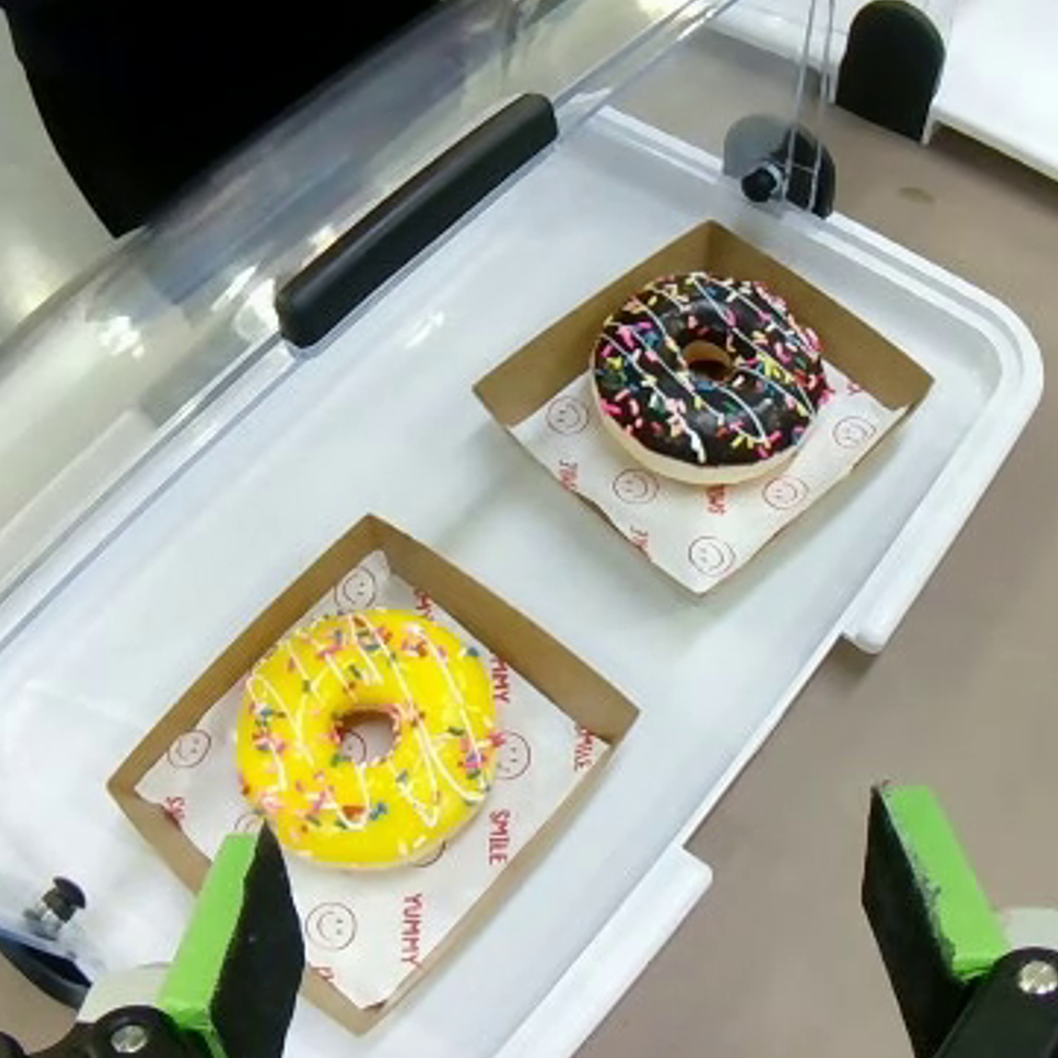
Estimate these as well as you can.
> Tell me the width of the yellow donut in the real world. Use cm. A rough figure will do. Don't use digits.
nine centimetres
